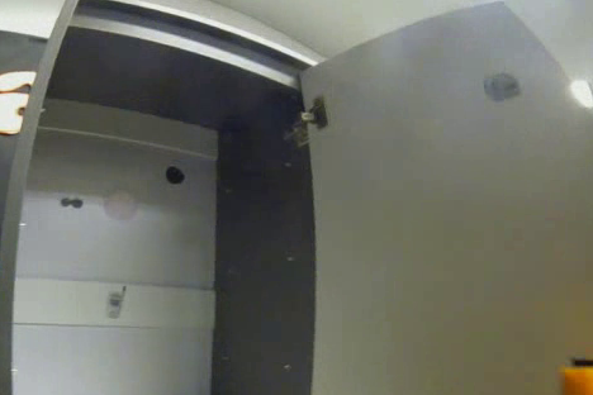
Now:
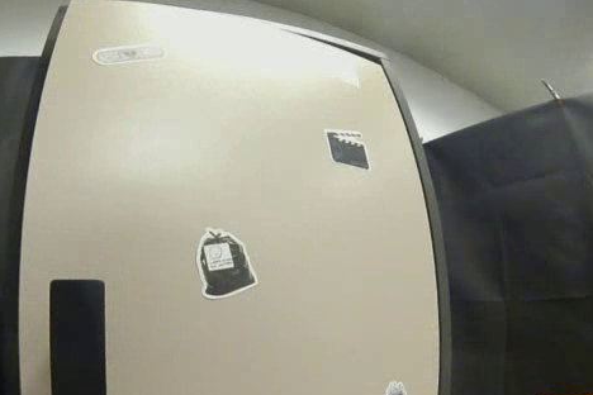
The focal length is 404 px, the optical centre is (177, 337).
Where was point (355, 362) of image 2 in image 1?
moved
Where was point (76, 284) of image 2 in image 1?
moved
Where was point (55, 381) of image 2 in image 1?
moved
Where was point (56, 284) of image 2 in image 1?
moved
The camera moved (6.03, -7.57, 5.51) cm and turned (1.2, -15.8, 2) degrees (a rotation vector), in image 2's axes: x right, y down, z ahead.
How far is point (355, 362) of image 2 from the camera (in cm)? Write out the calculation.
In image 1: it moved, so can't triangulate
Estimated depth ≈ 29.9 cm
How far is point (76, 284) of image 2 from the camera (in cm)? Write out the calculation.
In image 1: it moved, so can't triangulate
Estimated depth ≈ 25.8 cm
